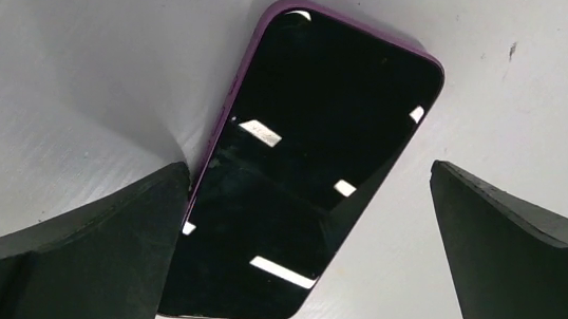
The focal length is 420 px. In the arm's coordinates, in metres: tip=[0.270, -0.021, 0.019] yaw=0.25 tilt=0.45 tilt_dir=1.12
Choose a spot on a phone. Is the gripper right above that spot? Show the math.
Phone: pixel (309, 168)
Where the gripper would land: (304, 165)
Offset right in the image ≈ 0.001 m
Offset up in the image ≈ -0.002 m
Image right, in the arm's axes = (cos(yaw), sin(yaw)) = (cos(0.25), sin(0.25)) = (0.969, 0.247)
Image up, in the arm's axes = (-sin(yaw), cos(yaw)) = (-0.247, 0.969)
Move = offset right * image right + offset up * image up = 0.001 * (0.969, 0.247) + (-0.002) * (-0.247, 0.969) = (0.001, -0.002) m
Target = tip + move = (0.270, -0.021) + (0.001, -0.002) = (0.271, -0.023) m
Length of the move = sqrt(0.001^2 + (-0.002)^2) = 0.002 m
Lined up (within 0.02 m)? 0.002 < 0.02, so yes
